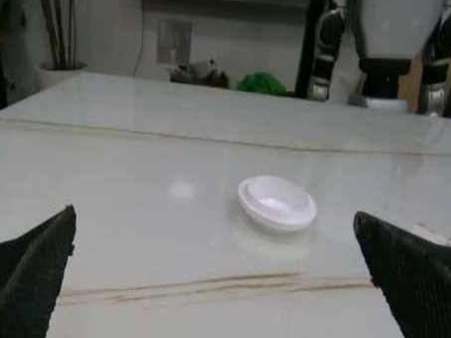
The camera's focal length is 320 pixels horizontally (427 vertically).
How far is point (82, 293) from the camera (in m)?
0.287
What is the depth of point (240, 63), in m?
2.374
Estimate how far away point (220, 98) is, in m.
0.790
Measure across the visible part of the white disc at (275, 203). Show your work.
Real span: about 9.5 cm
Edges: (239, 183), (311, 222)
Span in pixels = sqrt((311 - 239)^2 + (222 - 183)^2) = 82 px
